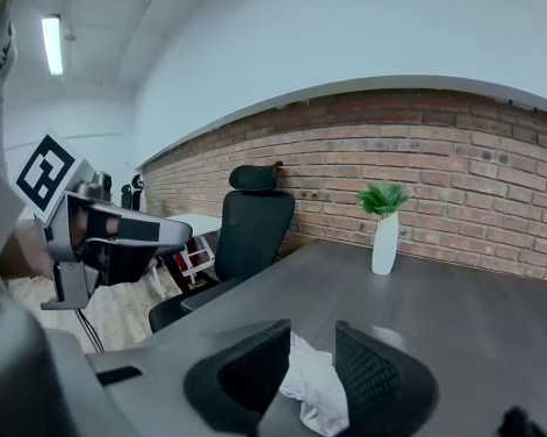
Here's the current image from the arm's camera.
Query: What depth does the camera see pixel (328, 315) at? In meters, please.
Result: 0.346 m
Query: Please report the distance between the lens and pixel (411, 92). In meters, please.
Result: 0.482 m
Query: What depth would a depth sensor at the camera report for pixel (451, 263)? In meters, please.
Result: 0.459 m
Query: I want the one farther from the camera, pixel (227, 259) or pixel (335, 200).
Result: Pixel (227, 259)
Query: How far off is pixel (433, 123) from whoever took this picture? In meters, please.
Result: 0.453 m
